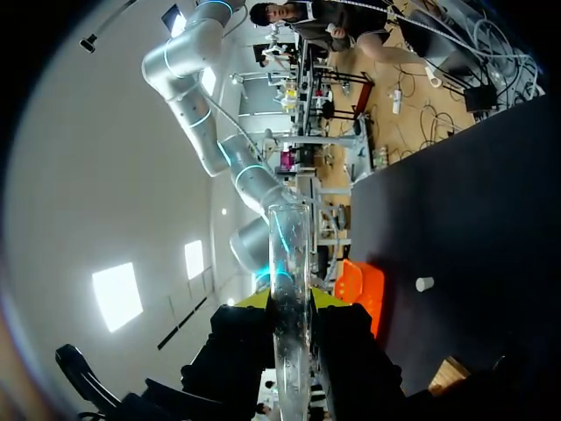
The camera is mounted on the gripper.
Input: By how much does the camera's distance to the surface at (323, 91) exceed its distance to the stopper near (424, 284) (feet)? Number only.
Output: 11
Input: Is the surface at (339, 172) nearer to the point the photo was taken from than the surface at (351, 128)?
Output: No
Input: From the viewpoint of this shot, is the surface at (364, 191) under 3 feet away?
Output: Yes
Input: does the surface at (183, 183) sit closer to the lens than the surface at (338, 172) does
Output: Yes
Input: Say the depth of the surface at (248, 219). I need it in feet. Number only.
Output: 17
